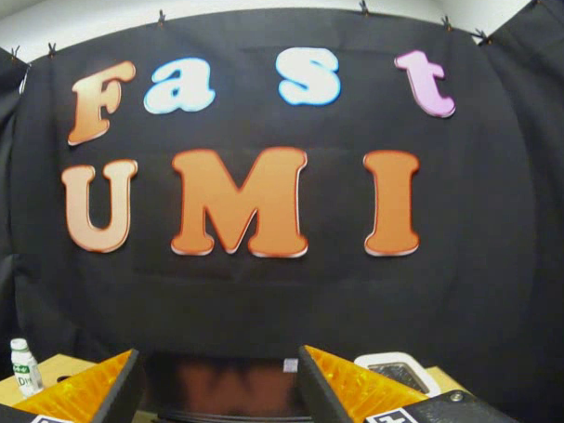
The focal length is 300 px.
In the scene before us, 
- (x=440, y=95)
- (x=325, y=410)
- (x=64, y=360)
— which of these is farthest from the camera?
(x=440, y=95)

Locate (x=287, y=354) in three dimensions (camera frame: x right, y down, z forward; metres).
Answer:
(0.031, 0.410, 0.692)

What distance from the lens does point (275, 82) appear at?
791 mm

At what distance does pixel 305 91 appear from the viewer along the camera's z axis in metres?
0.79

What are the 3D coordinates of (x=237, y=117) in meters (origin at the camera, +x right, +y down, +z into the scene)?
(-0.109, -0.290, 0.776)

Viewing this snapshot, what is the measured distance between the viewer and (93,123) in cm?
78.6

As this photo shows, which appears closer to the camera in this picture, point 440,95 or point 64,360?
point 64,360

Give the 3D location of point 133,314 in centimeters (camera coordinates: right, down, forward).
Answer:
(-39.4, 32.4, 71.2)

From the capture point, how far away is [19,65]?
29.90 inches

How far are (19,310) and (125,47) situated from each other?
3.718 ft

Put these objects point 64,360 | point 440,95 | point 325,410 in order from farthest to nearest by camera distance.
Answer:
point 440,95 → point 64,360 → point 325,410

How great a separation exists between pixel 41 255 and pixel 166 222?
47.6cm

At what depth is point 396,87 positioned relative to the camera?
78.8 centimetres

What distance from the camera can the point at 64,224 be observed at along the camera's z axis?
0.75m

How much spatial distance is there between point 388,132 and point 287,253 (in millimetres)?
457

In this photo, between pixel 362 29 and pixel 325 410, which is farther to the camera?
pixel 362 29

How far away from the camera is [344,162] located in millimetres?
756

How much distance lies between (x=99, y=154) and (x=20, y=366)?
2.297 feet

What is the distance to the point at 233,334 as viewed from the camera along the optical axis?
70.2cm

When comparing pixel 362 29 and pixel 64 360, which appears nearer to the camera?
pixel 64 360

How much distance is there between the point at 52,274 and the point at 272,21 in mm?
1191

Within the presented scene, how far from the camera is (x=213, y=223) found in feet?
2.42

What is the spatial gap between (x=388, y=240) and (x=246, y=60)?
2.276 ft
